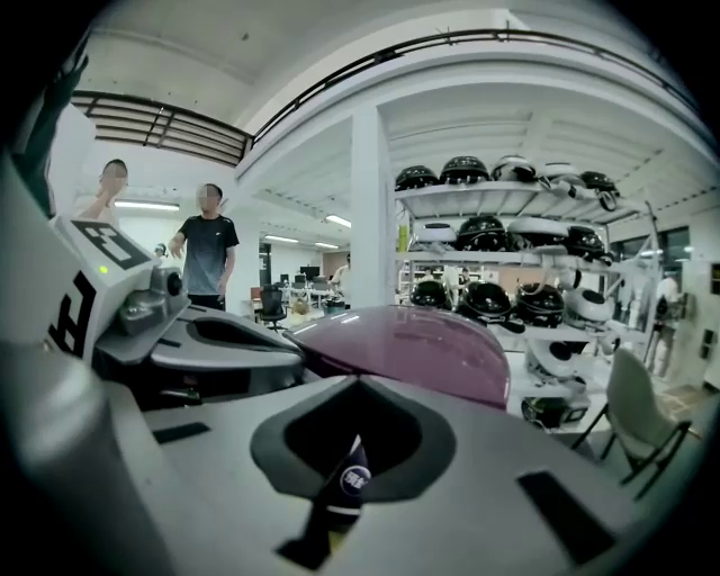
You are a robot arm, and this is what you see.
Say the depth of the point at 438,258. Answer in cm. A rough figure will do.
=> Maybe 95 centimeters.
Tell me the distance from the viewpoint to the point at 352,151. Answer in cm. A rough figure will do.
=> Looks like 104 centimeters.
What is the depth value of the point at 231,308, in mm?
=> I'd estimate 3333 millimeters.
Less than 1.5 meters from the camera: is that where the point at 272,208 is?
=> No
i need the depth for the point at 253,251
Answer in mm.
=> It's 3684 millimeters away.
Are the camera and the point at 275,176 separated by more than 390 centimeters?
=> No
